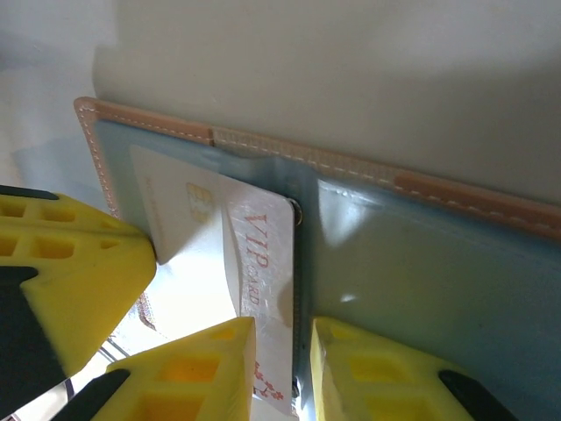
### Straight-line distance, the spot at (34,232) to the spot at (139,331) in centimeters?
12.0

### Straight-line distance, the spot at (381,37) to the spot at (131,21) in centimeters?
6.3

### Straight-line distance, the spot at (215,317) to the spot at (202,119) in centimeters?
6.3

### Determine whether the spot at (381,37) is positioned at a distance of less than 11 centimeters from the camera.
yes

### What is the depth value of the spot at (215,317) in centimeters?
11.1

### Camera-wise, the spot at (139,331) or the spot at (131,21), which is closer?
spot at (131,21)

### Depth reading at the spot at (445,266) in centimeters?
6.2

